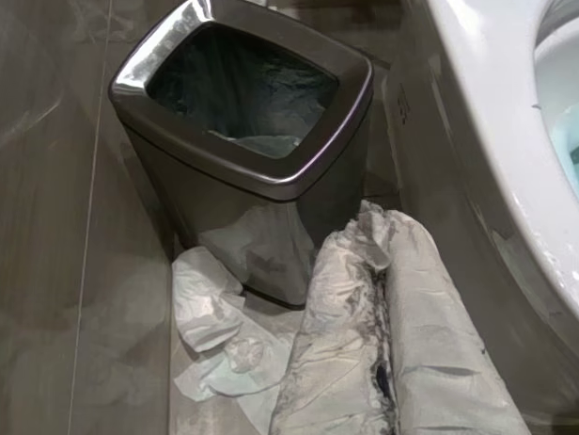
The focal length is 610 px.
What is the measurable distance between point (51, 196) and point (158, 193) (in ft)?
0.782

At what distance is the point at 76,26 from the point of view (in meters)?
0.573

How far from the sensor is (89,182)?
1.816 feet

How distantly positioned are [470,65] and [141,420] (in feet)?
1.470

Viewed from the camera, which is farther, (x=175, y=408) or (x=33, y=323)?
(x=175, y=408)

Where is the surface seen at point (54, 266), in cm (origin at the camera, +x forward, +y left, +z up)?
(44.9, 16.9, -3.6)

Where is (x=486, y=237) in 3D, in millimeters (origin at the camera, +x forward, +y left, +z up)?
(420, -138, -14)

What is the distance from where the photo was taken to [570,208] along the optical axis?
0.374 m

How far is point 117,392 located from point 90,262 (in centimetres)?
12.2

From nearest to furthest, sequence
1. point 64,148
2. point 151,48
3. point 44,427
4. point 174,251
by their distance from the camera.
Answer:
1. point 44,427
2. point 64,148
3. point 151,48
4. point 174,251

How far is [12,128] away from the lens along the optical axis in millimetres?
416

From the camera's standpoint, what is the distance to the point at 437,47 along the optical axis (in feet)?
1.509

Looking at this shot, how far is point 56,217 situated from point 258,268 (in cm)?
30.1

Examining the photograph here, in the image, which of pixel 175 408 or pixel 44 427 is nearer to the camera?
pixel 44 427

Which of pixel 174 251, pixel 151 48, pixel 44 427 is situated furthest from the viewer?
pixel 174 251

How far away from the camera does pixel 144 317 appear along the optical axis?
66.5cm

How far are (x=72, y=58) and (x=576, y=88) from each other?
45.7cm

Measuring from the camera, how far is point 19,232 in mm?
404

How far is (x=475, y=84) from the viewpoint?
429 mm

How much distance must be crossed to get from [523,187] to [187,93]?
419 mm

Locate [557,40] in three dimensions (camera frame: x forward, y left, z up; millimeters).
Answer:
(528, -232, 151)

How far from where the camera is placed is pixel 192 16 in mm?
660
